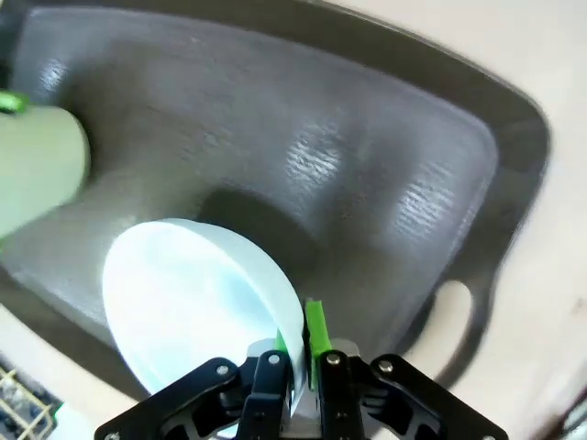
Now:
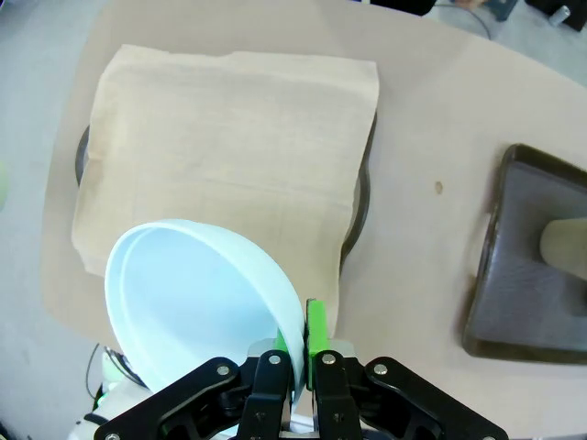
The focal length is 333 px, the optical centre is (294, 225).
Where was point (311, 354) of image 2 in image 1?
on the gripper
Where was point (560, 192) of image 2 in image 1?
out of view
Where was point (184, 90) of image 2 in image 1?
[101, 25]
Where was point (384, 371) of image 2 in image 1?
on the gripper
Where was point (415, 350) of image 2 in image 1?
out of view
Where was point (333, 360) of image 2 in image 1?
on the gripper
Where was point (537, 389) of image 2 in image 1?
out of view
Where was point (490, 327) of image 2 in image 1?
out of view
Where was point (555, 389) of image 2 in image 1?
out of view
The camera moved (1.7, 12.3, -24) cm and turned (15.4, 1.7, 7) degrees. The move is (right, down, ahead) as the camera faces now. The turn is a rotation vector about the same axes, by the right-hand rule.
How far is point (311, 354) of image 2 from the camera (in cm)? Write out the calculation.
In image 1: it moves with the camera, so can't triangulate
Depth ~ 11.0 cm
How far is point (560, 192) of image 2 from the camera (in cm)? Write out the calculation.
In image 1: out of view, so can't triangulate
Depth ~ 36.7 cm
